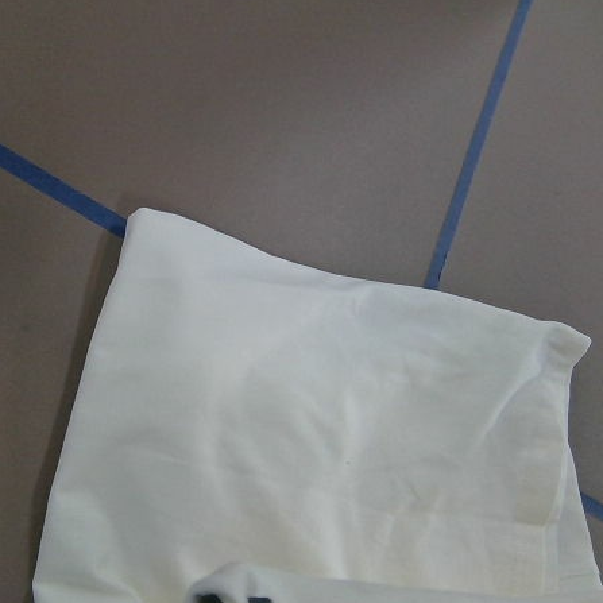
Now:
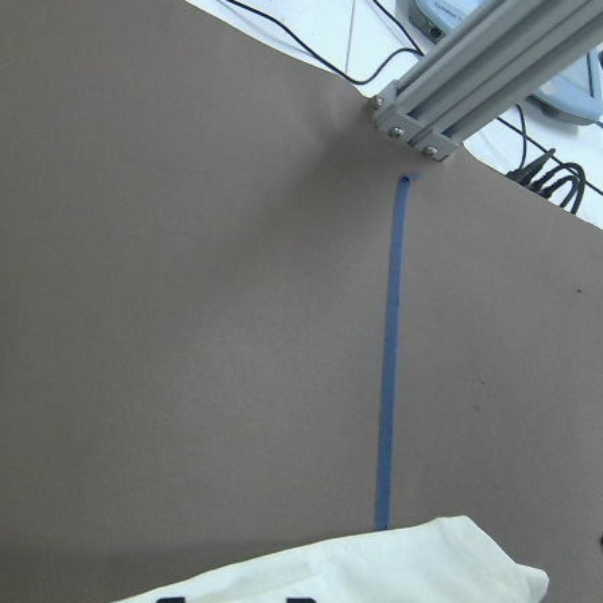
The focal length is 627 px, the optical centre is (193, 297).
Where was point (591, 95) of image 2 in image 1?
out of view
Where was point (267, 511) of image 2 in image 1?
[344, 199]
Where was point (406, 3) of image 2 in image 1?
out of view
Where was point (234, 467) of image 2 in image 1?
[323, 155]
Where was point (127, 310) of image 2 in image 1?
[257, 3]
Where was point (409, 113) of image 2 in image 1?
out of view
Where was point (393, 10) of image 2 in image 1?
out of view
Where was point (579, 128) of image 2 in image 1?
out of view
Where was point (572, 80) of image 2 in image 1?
out of view
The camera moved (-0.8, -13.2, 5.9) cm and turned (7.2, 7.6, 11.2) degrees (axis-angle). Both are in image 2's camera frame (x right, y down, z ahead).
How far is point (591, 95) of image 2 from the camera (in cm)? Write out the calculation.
Same point in image 1: out of view, so can't triangulate
Estimated depth ≈ 81.6 cm
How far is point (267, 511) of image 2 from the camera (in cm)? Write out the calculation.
Same point in image 1: (344, 199)
Lens distortion: small
Without the rotation = (344, 199) rotated by (-7.2, -7.6, -11.2) degrees = (244, 261)
Disparity in y = 261 - 511 = -250 px
Pixels from centre = 261 - 297 = -36 px
Depth = (focal length · move down - pixels from centre · move ahead) / disparity = (627 · (-13.2) - (-36) · 5.9) / (-250) = (-8276.4 - (-212.4)) / (-250) = -8064 / (-250) = 32.3 cm
